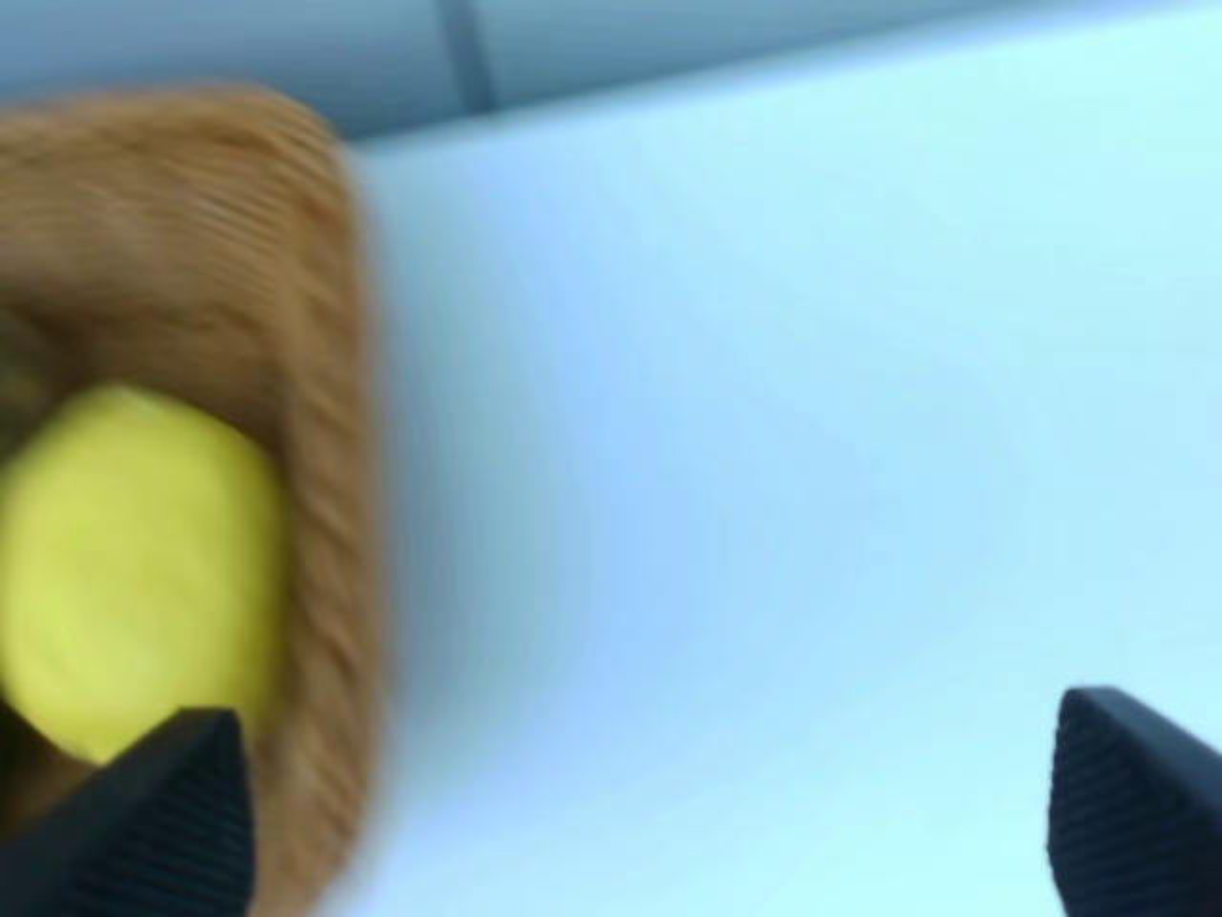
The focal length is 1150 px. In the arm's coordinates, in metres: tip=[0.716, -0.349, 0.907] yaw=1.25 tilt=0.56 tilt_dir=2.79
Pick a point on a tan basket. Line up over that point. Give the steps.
Tan basket: at (180, 239)
Going straight down, the gripper lands at: (612, 698)
Error right in the picture ≈ -0.116 m
Error up in the picture ≈ 0.125 m
Picture right, in the arm's axes = (cos(yaw), sin(yaw)) = (cos(1.25), sin(1.25)) = (0.315, 0.949)
Picture up, in the arm's axes = (-sin(yaw), cos(yaw)) = (-0.949, 0.315)
Move = error right · picture right + error up · picture up = -0.116 · (0.315, 0.949) + 0.125 · (-0.949, 0.315) = (-0.155, -0.071) m
New position = tip + move = (0.716, -0.349) + (-0.155, -0.071) = (0.561, -0.420) m
Length of the move = √((-0.155)² + (-0.071)²) = 0.170 m
Lined up already (within 0.02 m)? 0.170 ≥ 0.02, so no
